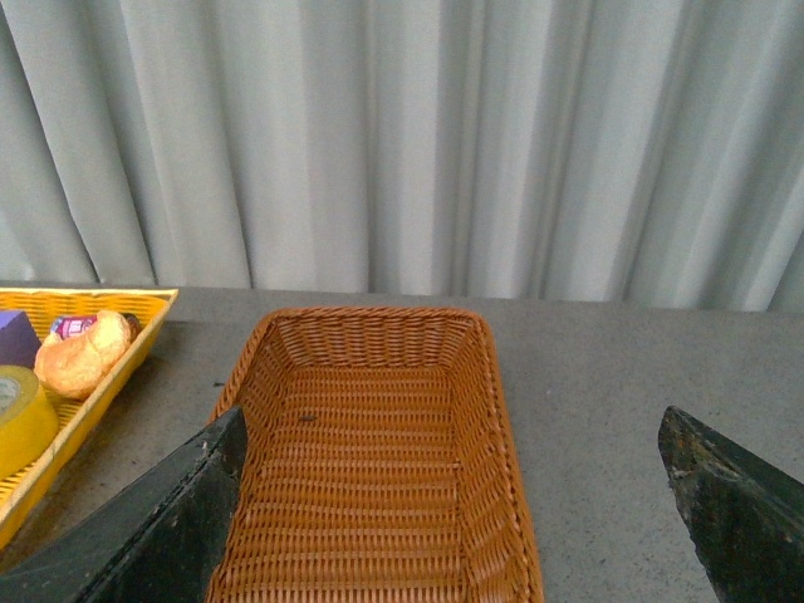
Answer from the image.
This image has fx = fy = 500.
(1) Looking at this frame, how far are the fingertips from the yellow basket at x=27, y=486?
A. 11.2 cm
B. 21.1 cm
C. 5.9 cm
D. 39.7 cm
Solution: D
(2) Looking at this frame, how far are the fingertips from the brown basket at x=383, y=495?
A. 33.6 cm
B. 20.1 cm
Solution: A
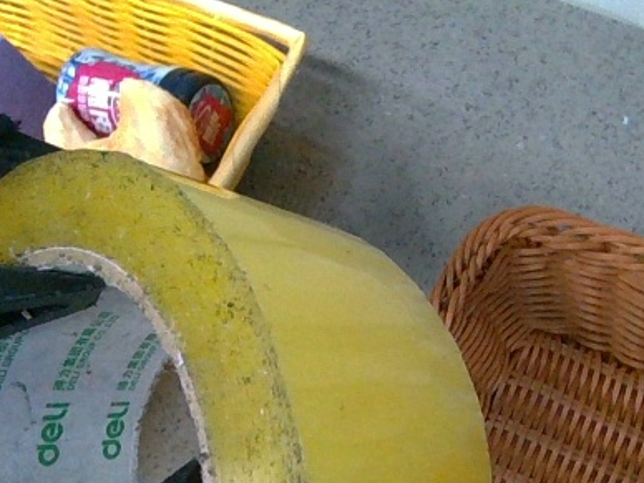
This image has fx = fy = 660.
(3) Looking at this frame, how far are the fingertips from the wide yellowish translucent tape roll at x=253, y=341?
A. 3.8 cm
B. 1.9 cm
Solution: A
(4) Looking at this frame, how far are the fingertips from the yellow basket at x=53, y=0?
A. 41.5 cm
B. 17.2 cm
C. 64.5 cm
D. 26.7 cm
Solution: A
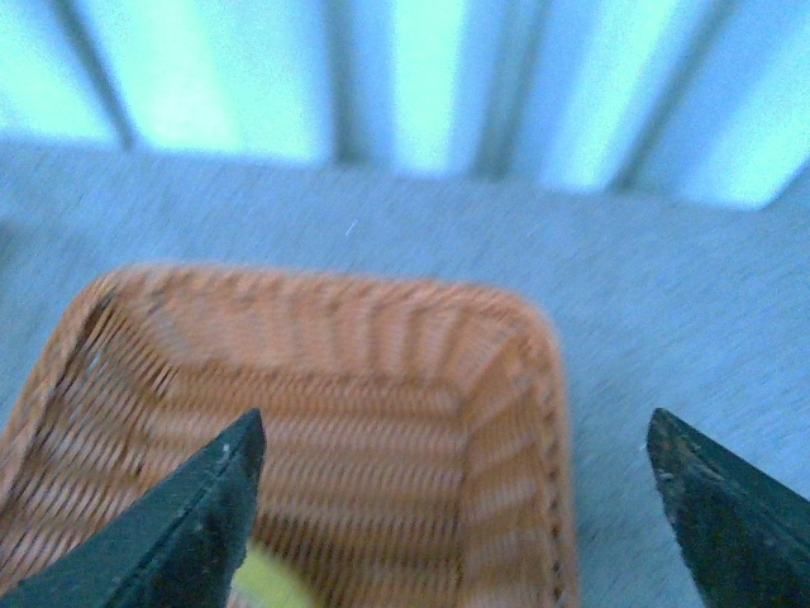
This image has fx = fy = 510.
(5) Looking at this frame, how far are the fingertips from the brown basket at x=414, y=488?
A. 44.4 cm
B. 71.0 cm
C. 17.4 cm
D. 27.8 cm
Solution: C
